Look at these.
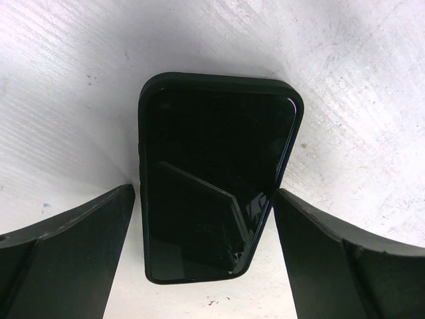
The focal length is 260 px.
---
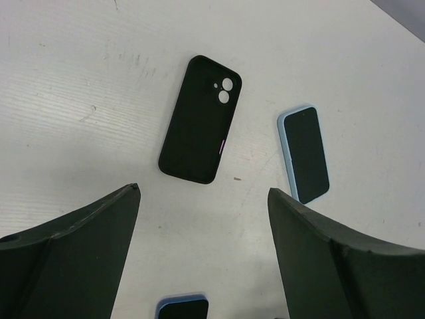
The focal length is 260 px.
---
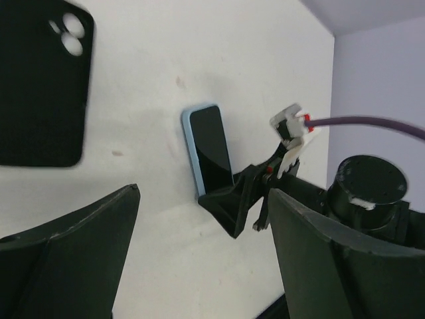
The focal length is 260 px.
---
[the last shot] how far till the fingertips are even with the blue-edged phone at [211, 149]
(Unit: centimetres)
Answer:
17.7
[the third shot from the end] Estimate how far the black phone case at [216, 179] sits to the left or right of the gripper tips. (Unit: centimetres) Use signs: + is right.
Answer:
0.8
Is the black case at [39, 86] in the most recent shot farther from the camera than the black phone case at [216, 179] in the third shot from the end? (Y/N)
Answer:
Y
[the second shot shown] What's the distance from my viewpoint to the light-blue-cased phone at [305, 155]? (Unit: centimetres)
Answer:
40.5
